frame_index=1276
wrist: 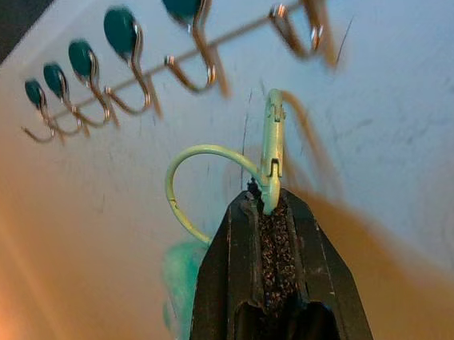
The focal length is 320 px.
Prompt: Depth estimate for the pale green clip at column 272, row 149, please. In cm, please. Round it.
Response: Approximately 9 centimetres.

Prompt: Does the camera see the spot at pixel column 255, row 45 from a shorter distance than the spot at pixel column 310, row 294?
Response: Nope.

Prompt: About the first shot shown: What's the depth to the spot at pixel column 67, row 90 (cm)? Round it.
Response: Approximately 20 centimetres.

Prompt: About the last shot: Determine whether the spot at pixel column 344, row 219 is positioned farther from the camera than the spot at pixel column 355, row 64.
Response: Yep.

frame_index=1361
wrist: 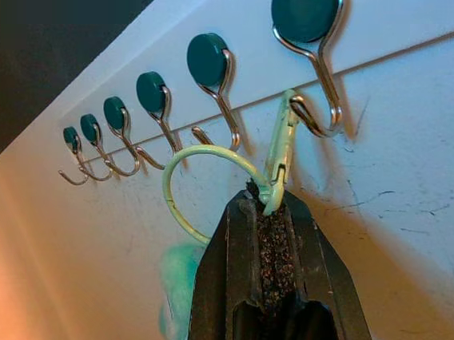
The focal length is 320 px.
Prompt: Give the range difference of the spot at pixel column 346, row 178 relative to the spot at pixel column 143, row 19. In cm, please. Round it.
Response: Approximately -4 centimetres.

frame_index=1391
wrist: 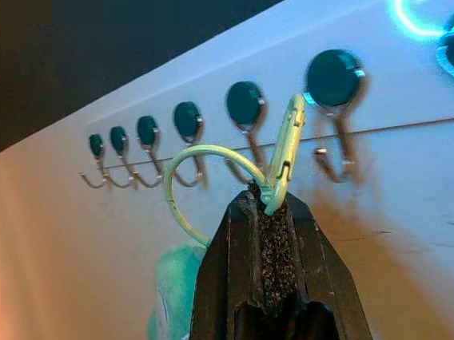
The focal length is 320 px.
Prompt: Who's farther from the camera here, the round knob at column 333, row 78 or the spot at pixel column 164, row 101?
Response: The spot at pixel column 164, row 101.

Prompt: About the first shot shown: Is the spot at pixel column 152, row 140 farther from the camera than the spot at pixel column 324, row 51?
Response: Yep.

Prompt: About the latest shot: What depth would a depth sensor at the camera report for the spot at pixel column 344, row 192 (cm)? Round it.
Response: Approximately 12 centimetres.

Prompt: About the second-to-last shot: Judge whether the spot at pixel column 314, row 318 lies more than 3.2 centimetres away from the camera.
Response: Yep.

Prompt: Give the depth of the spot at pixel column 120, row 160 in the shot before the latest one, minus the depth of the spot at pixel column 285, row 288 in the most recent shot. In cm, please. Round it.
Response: 13 centimetres.

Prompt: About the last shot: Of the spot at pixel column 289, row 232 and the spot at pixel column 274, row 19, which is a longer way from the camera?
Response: The spot at pixel column 274, row 19.

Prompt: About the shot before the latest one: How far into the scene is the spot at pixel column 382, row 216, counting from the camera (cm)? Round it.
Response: Approximately 9 centimetres.

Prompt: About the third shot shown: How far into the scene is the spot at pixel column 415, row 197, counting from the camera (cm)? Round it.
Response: Approximately 10 centimetres.

